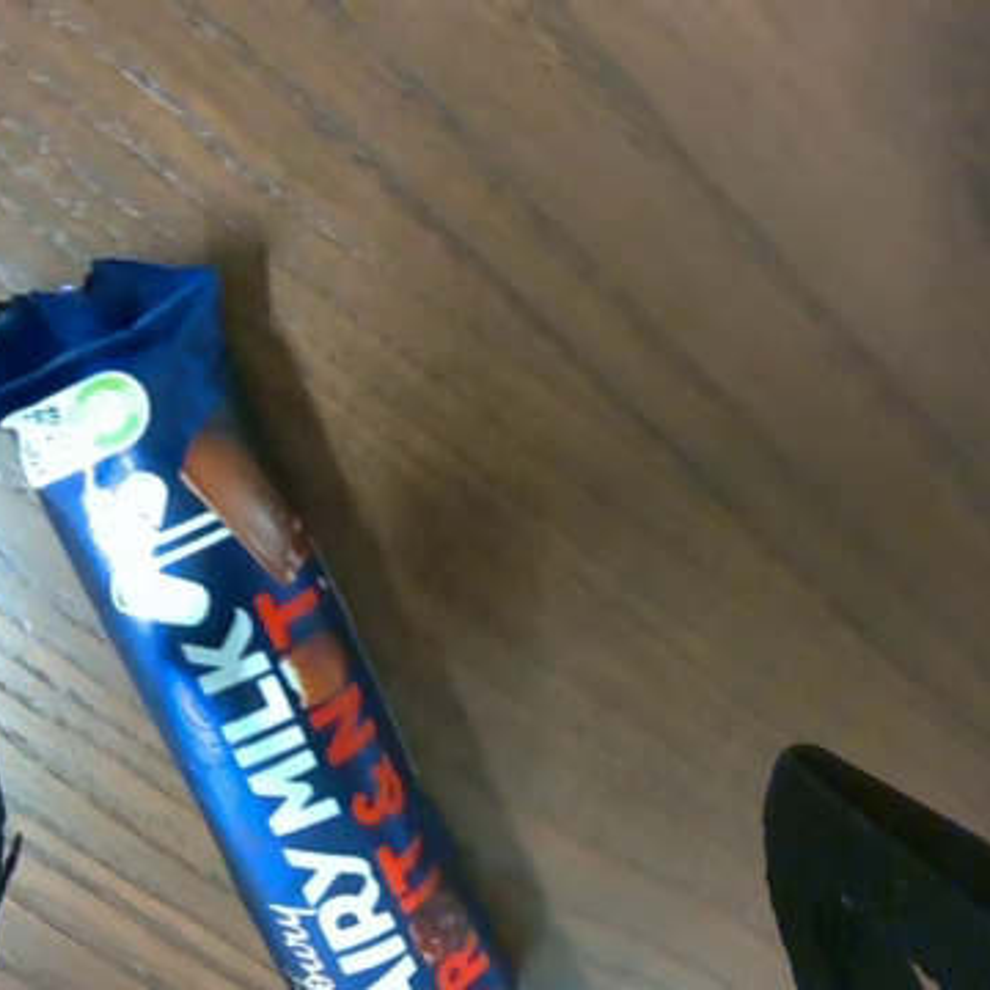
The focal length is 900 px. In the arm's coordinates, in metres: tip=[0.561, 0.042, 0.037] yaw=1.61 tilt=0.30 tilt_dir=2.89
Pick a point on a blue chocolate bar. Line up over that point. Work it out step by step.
Blue chocolate bar: pixel (232, 686)
Spot straight below the gripper: (353, 718)
Gap right in the image: about -0.017 m
Gap up in the image: about 0.006 m
Image right, in the arm's axes = (cos(yaw), sin(yaw)) = (cos(1.61), sin(1.61)) = (-0.039, 0.999)
Image up, in the arm's axes = (-sin(yaw), cos(yaw)) = (-0.999, -0.039)
Move = gap right * image right + gap up * image up = -0.017 * (-0.039, 0.999) + 0.006 * (-0.999, -0.039) = (-0.005, -0.017) m
Goal = tip + move = (0.561, 0.042) + (-0.005, -0.017) = (0.556, 0.025) m
Distance to move = sqrt((-0.005)^2 + (-0.017)^2) = 0.018 m
Lined up before the move (within 0.02 m)? 0.018 < 0.02, so yes
